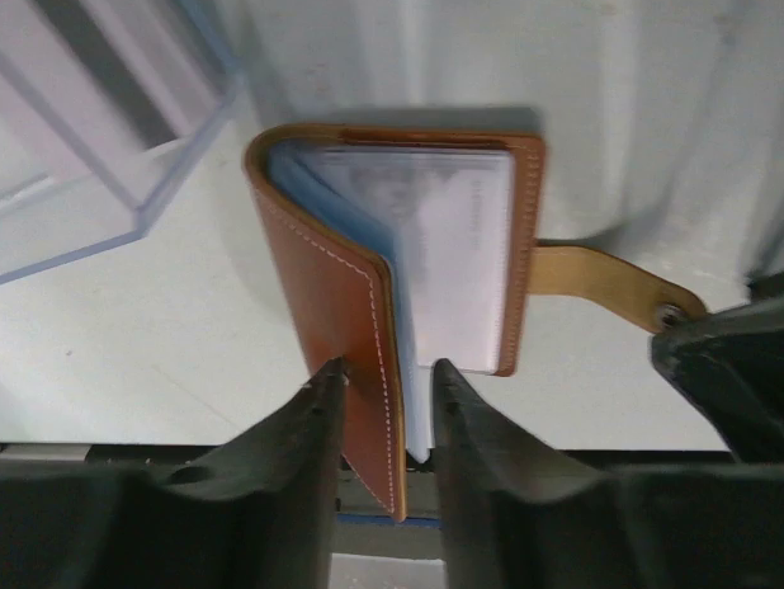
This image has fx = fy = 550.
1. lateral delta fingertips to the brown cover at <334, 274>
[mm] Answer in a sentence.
The side offset from the fingertips to the brown cover at <334, 274> works out to 12 mm to the left.
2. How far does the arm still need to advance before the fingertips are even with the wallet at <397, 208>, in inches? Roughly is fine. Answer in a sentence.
Looking down the gripper's axis, the fingertips are behind the wallet at <397, 208> by 2 in.
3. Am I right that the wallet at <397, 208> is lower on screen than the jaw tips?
No.
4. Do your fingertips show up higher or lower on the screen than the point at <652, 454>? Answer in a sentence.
The fingertips are higher in the image.
